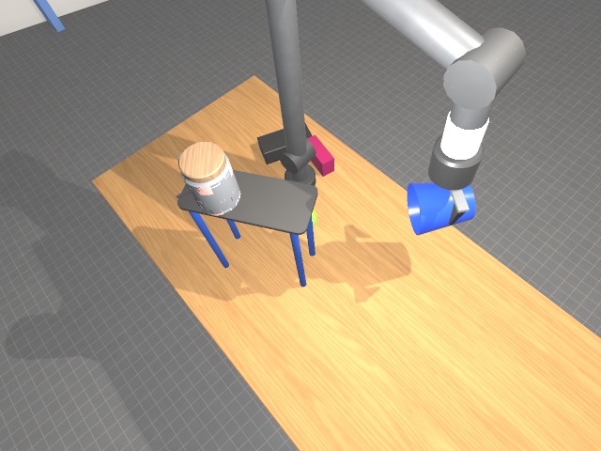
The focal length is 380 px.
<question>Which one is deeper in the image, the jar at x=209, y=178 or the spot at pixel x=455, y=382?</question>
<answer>spot at pixel x=455, y=382</answer>
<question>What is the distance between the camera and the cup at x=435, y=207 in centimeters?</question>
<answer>61.6</answer>
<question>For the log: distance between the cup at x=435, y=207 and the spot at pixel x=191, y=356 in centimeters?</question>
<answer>119.8</answer>
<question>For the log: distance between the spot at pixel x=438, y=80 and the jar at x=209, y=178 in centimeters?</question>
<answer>192.3</answer>
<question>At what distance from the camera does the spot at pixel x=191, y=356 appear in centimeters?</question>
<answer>147.8</answer>
